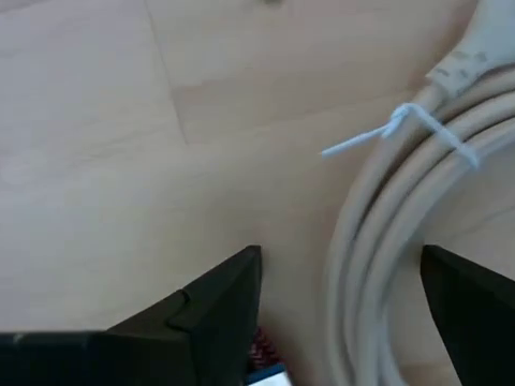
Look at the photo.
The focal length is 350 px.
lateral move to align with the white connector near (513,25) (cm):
4.4 right
